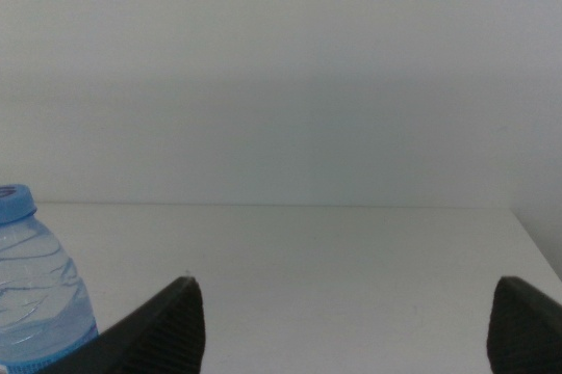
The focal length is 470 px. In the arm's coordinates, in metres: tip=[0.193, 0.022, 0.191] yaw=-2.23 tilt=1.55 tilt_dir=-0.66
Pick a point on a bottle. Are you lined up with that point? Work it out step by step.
Bottle: pixel (42, 315)
Where the gripper would land, going straight down: below the image
Offset right in the image: about -0.168 m
Offset up in the image: about 0.128 m
Image right, in the arm's axes = (cos(yaw), sin(yaw)) = (cos(-2.23), sin(-2.23)) = (-0.612, -0.790)
Image up, in the arm's axes = (-sin(yaw), cos(yaw)) = (0.790, -0.612)
Move = offset right * image right + offset up * image up = -0.168 * (-0.612, -0.790) + 0.128 * (0.790, -0.612) = (0.204, 0.054) m
Goal = tip + move = (0.193, 0.022) + (0.204, 0.054) = (0.397, 0.076) m
Length of the move = sqrt(0.204^2 + 0.054^2) = 0.211 m
Lined up (within 0.02 m)? 0.211 >= 0.02, so no
